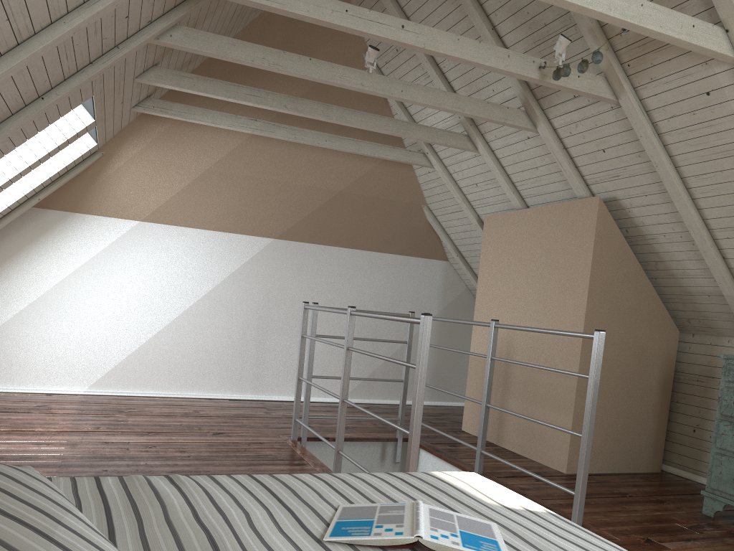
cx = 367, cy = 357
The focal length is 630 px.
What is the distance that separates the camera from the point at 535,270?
3893 millimetres

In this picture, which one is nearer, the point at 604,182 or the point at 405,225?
the point at 604,182

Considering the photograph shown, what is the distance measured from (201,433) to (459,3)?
2.74 m

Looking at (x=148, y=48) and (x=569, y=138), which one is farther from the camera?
(x=569, y=138)

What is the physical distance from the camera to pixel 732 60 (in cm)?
237

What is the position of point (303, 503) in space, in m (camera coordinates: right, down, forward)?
(-0.12, 0.27, 1.16)

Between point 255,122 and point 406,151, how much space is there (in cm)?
108

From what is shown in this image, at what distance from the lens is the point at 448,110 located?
327 cm

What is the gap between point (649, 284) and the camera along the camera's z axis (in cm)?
362

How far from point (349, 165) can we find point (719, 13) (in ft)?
9.31

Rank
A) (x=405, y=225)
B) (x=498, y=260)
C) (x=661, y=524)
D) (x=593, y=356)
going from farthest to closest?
1. (x=405, y=225)
2. (x=498, y=260)
3. (x=661, y=524)
4. (x=593, y=356)

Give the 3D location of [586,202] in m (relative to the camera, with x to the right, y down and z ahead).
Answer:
(1.22, -0.86, 3.51)

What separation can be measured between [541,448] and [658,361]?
0.85 meters

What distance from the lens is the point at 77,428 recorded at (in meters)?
3.52

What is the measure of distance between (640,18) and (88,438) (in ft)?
10.2

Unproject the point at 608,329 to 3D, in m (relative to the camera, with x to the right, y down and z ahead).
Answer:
(1.36, -0.16, 3.54)

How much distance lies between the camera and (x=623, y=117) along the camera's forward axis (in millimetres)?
2997

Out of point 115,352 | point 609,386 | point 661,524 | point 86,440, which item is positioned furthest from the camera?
point 115,352

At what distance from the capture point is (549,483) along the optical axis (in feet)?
9.24

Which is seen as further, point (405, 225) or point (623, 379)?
point (405, 225)

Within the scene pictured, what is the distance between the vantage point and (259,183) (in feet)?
15.3

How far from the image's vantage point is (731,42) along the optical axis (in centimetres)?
232

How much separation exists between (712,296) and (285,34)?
3.00 metres
